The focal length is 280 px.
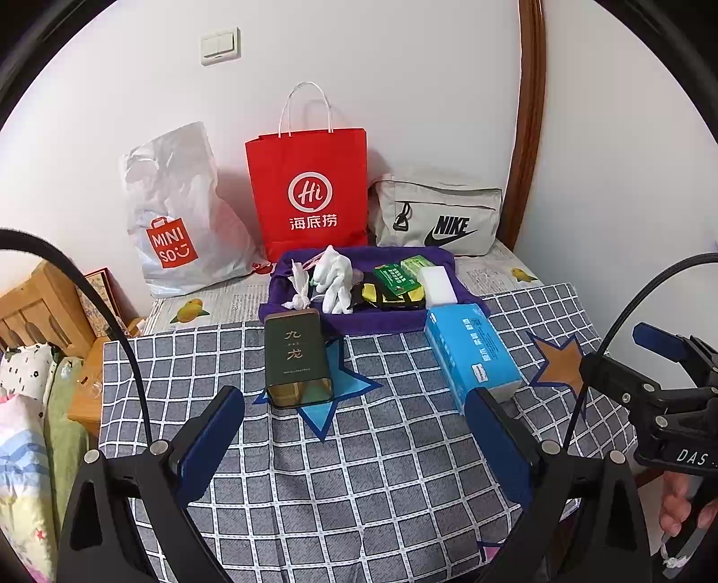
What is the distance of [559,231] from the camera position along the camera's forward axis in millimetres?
588

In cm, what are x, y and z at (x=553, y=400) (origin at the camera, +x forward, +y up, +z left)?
(31.7, -13.3, -29.8)

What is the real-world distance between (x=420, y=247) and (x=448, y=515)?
50.1cm

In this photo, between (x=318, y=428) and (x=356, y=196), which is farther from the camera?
(x=356, y=196)

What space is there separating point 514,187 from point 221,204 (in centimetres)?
80.0

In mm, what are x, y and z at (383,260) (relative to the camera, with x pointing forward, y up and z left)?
(575, 108, -63)

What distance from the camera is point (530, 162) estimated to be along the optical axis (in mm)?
601

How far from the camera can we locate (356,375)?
1.241ft

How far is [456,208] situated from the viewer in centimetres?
55.9

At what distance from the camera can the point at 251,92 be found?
42.7 cm

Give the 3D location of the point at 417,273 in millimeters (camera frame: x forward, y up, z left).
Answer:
(514, 72, -120)

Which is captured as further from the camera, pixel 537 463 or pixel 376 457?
pixel 376 457

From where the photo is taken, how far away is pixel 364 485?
265 millimetres

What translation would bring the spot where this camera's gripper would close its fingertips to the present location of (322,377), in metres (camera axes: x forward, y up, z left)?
(0.178, -0.041, 0.036)

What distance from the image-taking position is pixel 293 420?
0.326 metres

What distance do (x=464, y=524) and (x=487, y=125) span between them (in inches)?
34.00

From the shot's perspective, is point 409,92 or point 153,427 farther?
point 409,92

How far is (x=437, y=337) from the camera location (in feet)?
1.255

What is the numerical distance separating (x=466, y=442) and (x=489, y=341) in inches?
5.54

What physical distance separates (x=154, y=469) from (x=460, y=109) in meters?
0.816

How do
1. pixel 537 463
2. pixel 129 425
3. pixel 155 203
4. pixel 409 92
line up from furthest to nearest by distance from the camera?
pixel 409 92, pixel 155 203, pixel 129 425, pixel 537 463

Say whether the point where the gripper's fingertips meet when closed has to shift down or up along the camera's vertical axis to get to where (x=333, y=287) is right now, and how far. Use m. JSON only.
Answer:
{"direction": "up", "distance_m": 0.074}

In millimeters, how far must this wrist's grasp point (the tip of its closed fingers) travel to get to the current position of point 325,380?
191

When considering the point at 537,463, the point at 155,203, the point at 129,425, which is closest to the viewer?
the point at 537,463

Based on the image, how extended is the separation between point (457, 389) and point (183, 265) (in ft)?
1.645

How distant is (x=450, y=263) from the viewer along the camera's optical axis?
0.528 metres

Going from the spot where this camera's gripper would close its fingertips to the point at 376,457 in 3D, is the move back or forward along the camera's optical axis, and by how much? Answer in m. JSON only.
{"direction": "forward", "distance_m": 0.159}
